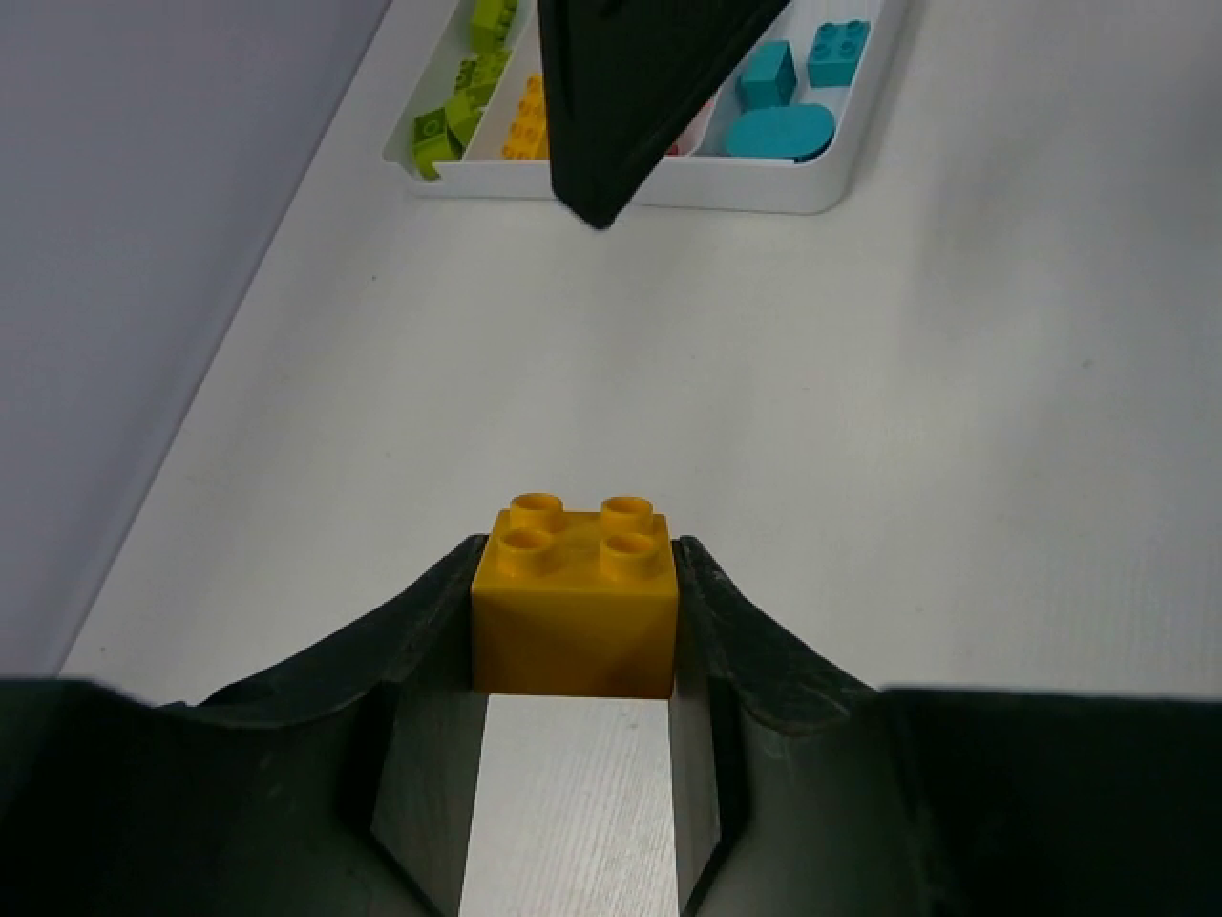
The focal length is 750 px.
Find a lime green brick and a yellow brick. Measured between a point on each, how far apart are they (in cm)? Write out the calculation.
Lime green brick: pixel (434, 148), depth ≈ 55.5 cm
Yellow brick: pixel (575, 591), depth ≈ 11.0 cm
Gap across the image ≈ 28.6 cm
Depth gap = 55.5 - 11.0 = 44.5 cm
Total distance = √(gap across the image² + depth gap²) = √(28.6² + 44.5²) = 52.9 cm
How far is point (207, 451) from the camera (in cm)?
56.2
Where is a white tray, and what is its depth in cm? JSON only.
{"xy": [694, 180], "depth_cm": 44.2}
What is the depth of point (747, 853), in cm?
6.7
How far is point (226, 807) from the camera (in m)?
0.051
